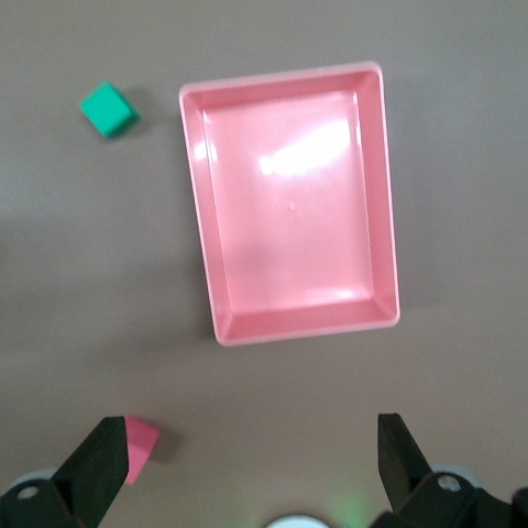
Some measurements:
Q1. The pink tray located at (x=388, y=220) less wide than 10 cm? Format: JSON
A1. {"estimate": false}

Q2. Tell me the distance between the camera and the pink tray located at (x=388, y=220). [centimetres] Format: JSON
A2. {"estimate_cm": 53.5}

